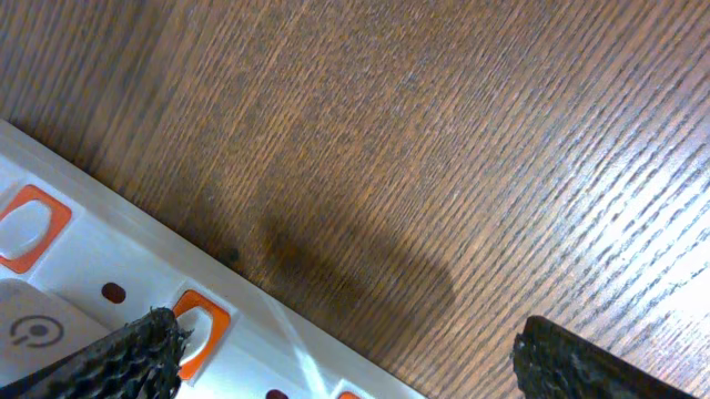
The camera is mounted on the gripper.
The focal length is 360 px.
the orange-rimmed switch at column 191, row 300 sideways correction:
2 in left.
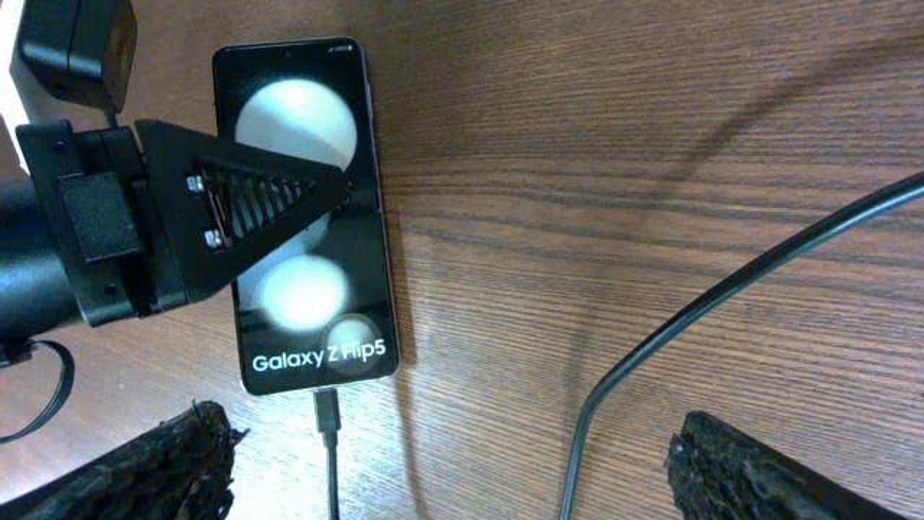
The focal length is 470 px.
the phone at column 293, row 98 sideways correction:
3 in left.
